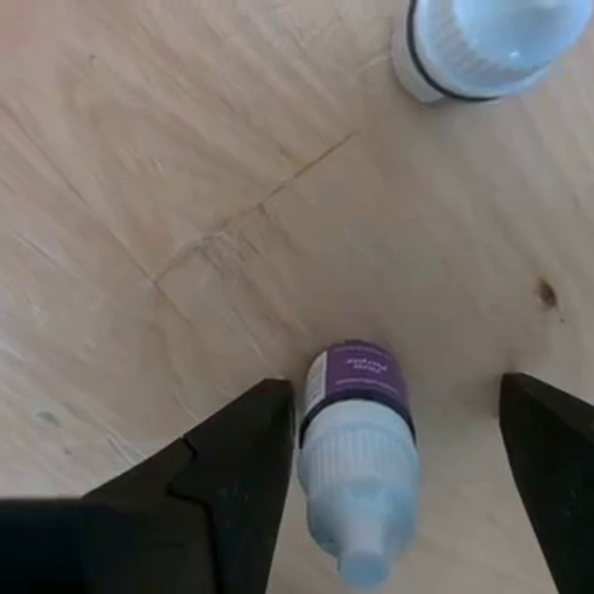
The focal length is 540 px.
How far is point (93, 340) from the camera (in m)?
0.108
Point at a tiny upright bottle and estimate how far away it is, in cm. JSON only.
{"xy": [353, 446], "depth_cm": 8.3}
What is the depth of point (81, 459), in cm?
11.5
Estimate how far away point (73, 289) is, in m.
0.105
